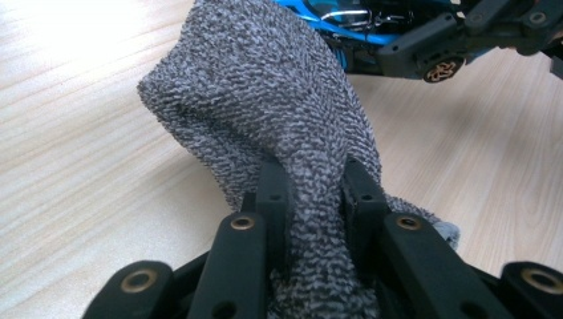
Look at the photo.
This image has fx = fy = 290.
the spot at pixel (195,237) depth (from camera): 14.6 centimetres
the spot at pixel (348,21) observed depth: 15.7 centimetres
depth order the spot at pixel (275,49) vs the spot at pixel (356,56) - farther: The spot at pixel (356,56)
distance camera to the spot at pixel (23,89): 15.9 centimetres
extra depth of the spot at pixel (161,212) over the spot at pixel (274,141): 5.5 centimetres
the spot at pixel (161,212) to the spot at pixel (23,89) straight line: 10.6 centimetres
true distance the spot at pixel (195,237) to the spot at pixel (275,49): 9.9 centimetres
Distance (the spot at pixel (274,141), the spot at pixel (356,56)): 9.4 centimetres
